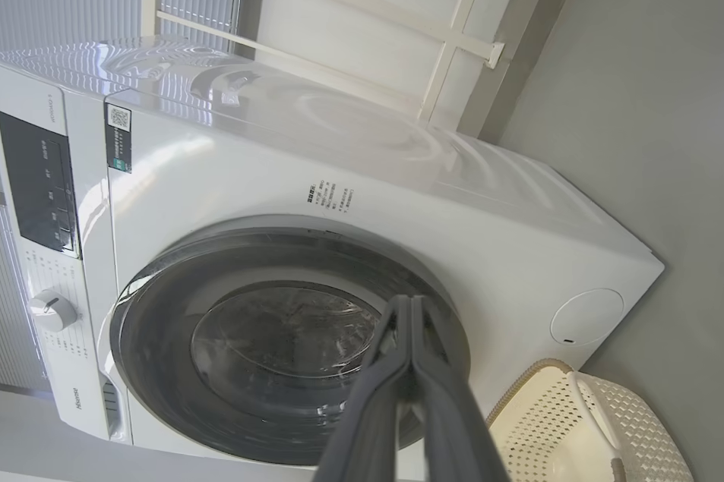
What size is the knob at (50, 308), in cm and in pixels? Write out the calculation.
Actual span ≈ 5.4 cm
Edges: (41, 291), (63, 329)
Span in the image = √((63 - 41)² + (329 - 291)²) = 44 px
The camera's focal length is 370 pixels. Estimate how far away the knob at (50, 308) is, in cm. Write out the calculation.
Distance = focal length · actual span / span in the image = 370 · 5.4 / 44 = 45.4 cm
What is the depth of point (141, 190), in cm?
37.8
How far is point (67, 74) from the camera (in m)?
0.346
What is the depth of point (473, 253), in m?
0.438
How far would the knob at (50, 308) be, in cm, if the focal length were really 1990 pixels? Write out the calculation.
Distance = focal length · actual span / span in the image = 1990 · 5.4 / 44 = 244.2 cm
